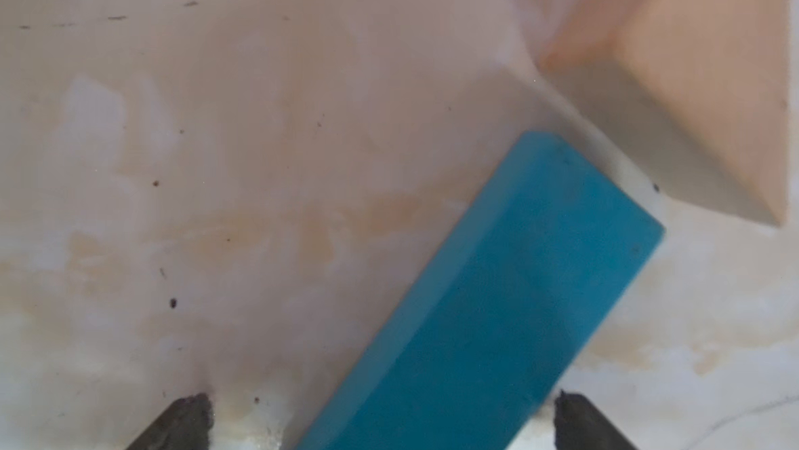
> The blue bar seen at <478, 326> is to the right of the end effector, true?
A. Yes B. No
A. Yes
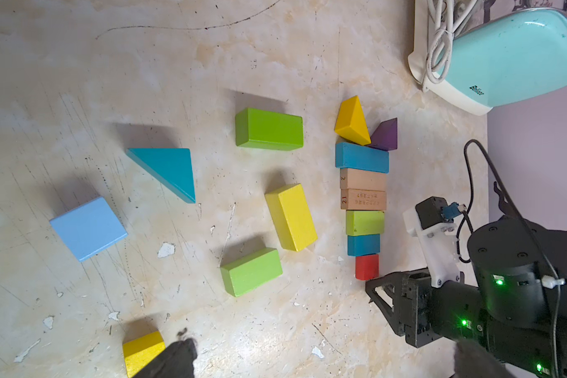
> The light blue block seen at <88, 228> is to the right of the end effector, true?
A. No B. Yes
A. No
